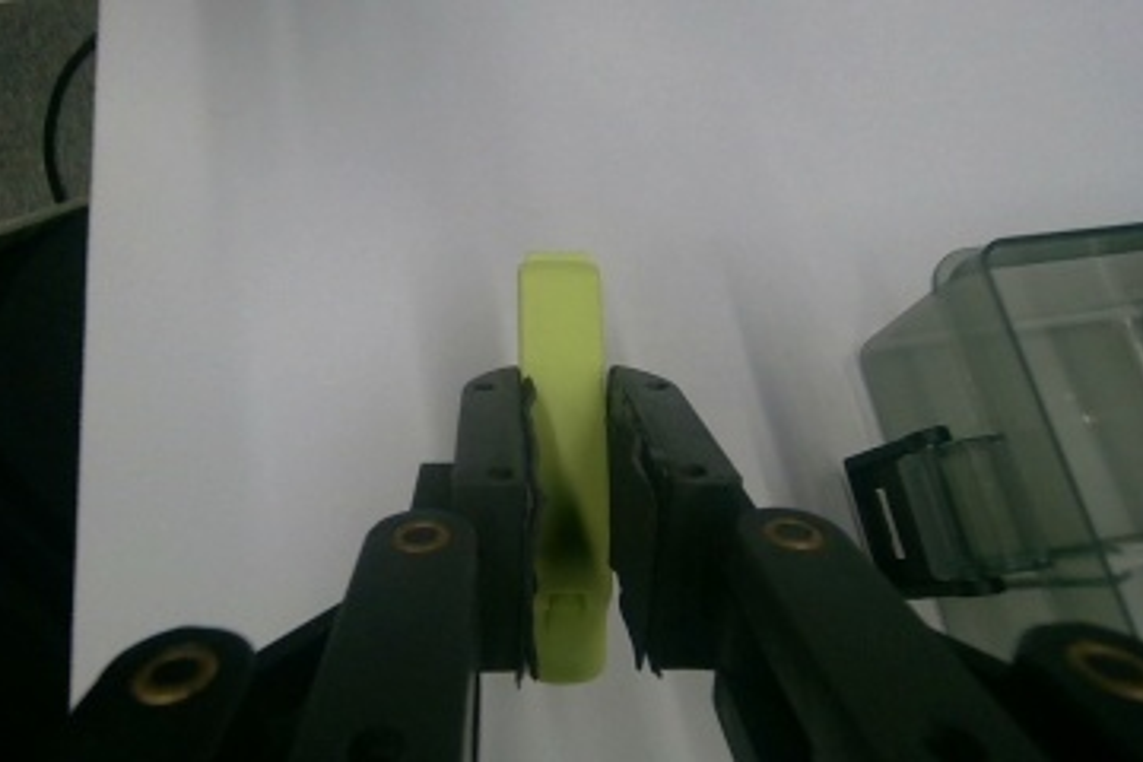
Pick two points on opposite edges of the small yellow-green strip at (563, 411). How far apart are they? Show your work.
Physical size ≈ 5.4 cm
Endpoints: (559, 254), (570, 680)
Size in the image = √((570 - 559)² + (680 - 254)²) = 426 px
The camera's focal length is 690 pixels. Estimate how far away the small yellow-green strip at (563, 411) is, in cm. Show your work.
Depth = focal length · physical size / size in the image = 690 · 5.4 / 426 = 8.7 cm
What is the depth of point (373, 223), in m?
0.151
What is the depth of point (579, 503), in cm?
8.9
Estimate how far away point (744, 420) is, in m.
0.140
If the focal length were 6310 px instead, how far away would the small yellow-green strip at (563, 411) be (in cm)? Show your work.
Depth = focal length · physical size / size in the image = 6310 · 5.4 / 426 = 80.0 cm
